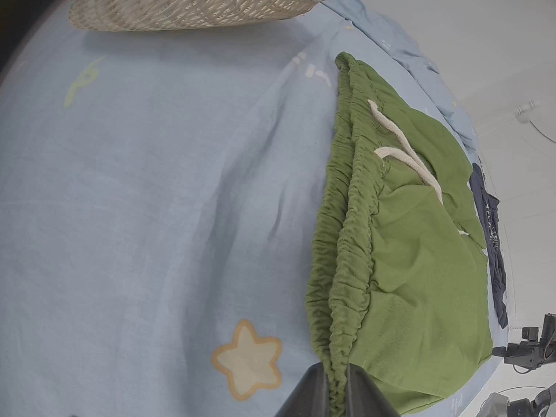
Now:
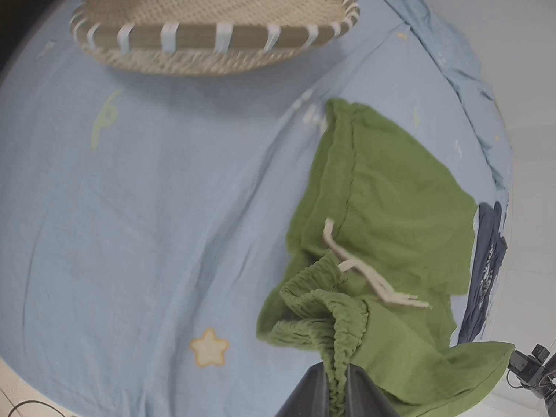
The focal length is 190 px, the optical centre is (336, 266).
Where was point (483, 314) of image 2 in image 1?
[502, 270]
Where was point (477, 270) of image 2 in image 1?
[484, 225]
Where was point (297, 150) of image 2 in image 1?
[306, 96]
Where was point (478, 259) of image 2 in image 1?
[481, 216]
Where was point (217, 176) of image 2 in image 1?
[226, 111]
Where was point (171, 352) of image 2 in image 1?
[182, 381]
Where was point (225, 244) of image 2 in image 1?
[248, 184]
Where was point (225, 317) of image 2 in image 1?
[267, 296]
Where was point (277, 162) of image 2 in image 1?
[290, 103]
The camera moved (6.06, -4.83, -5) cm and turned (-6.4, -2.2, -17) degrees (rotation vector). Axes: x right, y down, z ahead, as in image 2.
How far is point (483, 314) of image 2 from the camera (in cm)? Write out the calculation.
Match in image 1: (502, 270)
Lens distortion: too large to triangulate
Estimated depth ≈ 63.5 cm
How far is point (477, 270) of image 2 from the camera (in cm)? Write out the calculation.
Match in image 1: (484, 225)
Lens distortion: too large to triangulate
Estimated depth ≈ 52.5 cm
